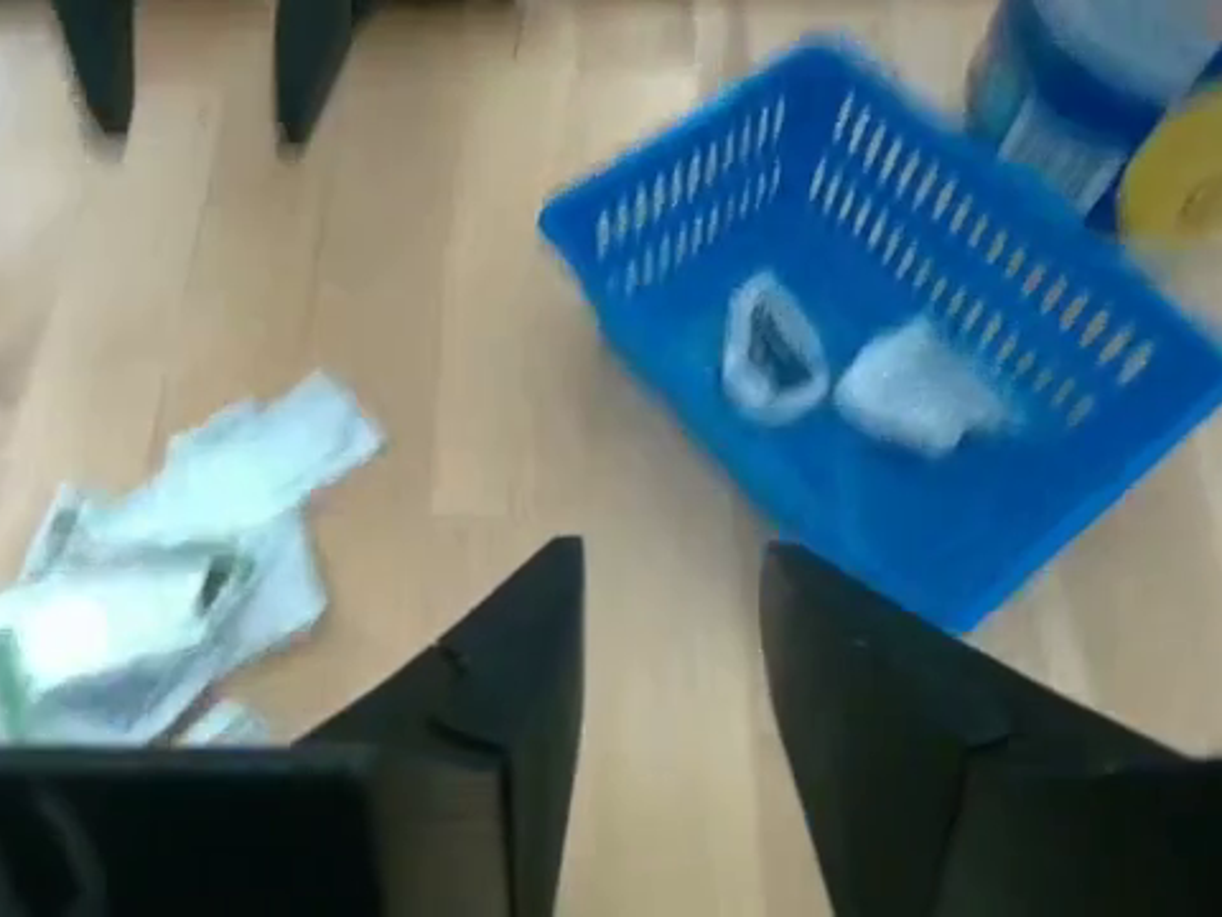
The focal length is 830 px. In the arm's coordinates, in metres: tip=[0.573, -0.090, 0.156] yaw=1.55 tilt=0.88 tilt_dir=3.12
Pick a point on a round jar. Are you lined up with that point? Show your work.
Round jar: pixel (1157, 105)
Going straight down, the gripper lands at: (634, 771)
Offset right in the picture ≈ 0.143 m
Offset up in the picture ≈ 0.158 m
Picture right, in the arm's axes = (cos(yaw), sin(yaw)) = (cos(1.55), sin(1.55)) = (0.021, 1.000)
Picture up, in the arm's axes = (-sin(yaw), cos(yaw)) = (-1.000, 0.021)
Move = offset right · picture right + offset up · picture up = 0.143 · (0.021, 1.000) + 0.158 · (-1.000, 0.021) = (-0.155, 0.146) m
Goal = tip + move = (0.573, -0.090) + (-0.155, 0.146) = (0.418, 0.056) m
Distance to move = √((-0.155)² + 0.146²) = 0.213 m
Lined up (within 0.02 m)? 0.213 ≥ 0.02, so no
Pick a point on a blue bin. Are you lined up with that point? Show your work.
Blue bin: pixel (902, 459)
Going straight down, the gripper lands at: (634, 771)
Offset right in the picture ≈ 0.084 m
Offset up in the picture ≈ 0.090 m
Picture right, in the arm's axes = (cos(yaw), sin(yaw)) = (cos(1.55), sin(1.55)) = (0.021, 1.000)
Picture up, in the arm's axes = (-sin(yaw), cos(yaw)) = (-1.000, 0.021)
Move = offset right · picture right + offset up · picture up = 0.084 · (0.021, 1.000) + 0.090 · (-1.000, 0.021) = (-0.088, 0.086) m
Goal = tip + move = (0.573, -0.090) + (-0.088, 0.086) = (0.485, -0.004) m
Distance to move = √((-0.088)² + 0.086²) = 0.123 m
Lined up (within 0.02 m)? 0.123 ≥ 0.02, so no
